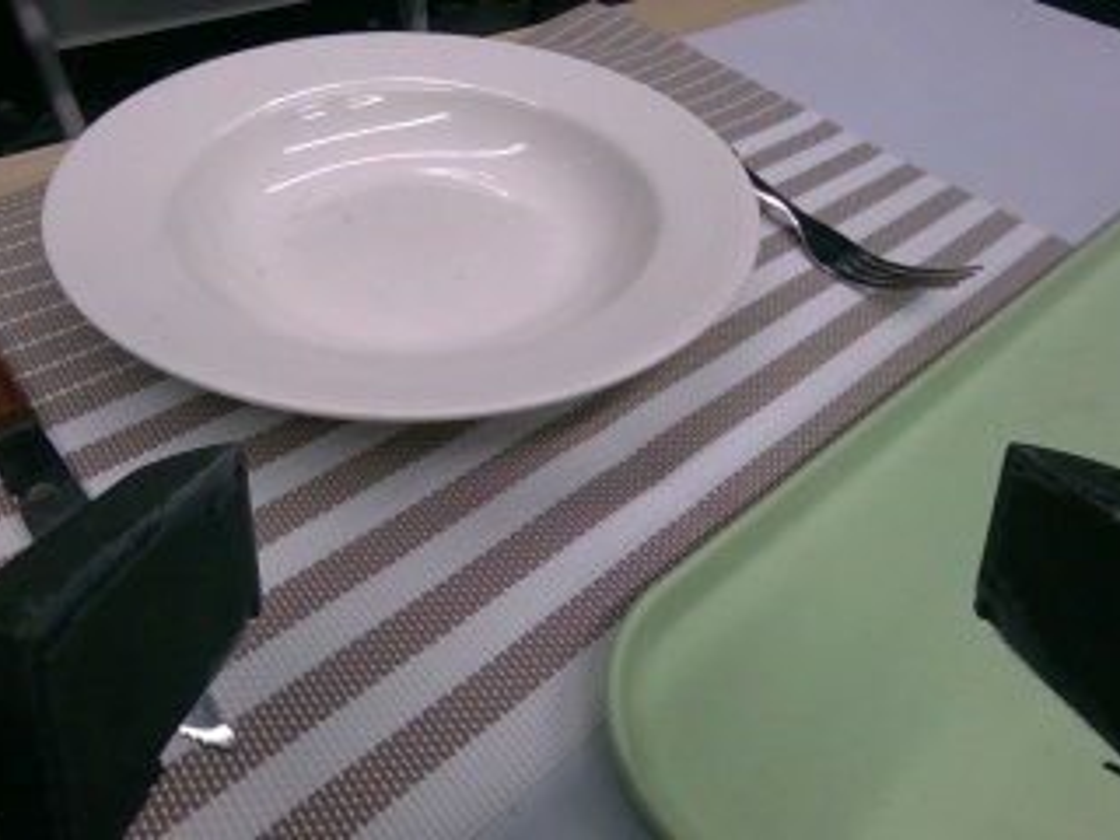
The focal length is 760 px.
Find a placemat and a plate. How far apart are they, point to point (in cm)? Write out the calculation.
Placemat: at (470, 540), depth ≈ 18.6 cm
Plate: at (397, 225), depth ≈ 26.0 cm
Difference in the image plane ≈ 10.2 cm
Depth difference = 26.0 − 18.6 = 7.4 cm
Straight-line distance = √(difference in the image plane² + depth difference²) = √(10.2² + 7.4²) = 12.6 cm
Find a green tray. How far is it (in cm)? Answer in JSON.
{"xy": [831, 712], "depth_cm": 16.1}
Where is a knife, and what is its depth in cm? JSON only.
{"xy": [40, 484], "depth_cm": 18.3}
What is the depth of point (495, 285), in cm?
24.2
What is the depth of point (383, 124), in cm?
28.3
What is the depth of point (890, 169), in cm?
33.1
